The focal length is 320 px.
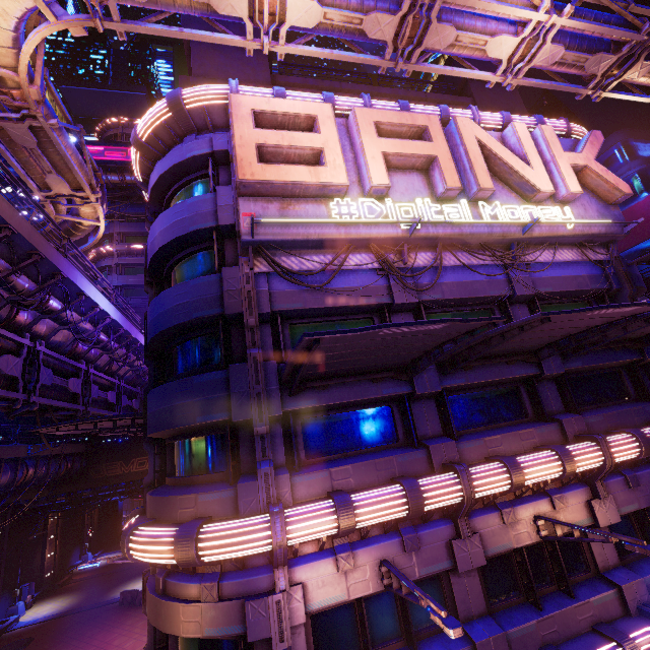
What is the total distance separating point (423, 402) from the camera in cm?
1049

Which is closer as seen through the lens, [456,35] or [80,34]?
[80,34]

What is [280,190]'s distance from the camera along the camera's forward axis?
9.73 m

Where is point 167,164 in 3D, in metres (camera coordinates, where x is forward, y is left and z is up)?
(11.77, 5.72, 5.83)

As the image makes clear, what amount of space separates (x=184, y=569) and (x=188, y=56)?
69.0ft

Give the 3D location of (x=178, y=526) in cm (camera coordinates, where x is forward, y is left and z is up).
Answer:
(795, 359, -493)

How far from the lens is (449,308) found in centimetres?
1206

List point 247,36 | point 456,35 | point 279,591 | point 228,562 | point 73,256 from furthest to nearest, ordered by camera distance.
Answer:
point 73,256, point 456,35, point 247,36, point 228,562, point 279,591

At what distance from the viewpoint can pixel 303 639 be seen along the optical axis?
7.84 m

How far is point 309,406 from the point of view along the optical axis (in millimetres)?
9250

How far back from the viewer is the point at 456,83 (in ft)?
64.6

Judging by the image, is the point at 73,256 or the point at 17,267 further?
the point at 73,256

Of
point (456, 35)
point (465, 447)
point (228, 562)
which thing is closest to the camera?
point (228, 562)

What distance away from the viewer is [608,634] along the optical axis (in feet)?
28.2

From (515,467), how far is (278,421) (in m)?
6.73

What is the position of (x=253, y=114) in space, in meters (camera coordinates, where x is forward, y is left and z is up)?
(10.13, 2.23, 6.57)

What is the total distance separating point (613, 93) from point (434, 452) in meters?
18.7

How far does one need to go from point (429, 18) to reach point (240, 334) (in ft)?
42.8

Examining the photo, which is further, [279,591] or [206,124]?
[206,124]

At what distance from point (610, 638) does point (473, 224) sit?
12.3 meters

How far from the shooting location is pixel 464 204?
38.4 ft

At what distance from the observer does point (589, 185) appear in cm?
1345

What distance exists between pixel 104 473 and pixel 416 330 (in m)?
33.7
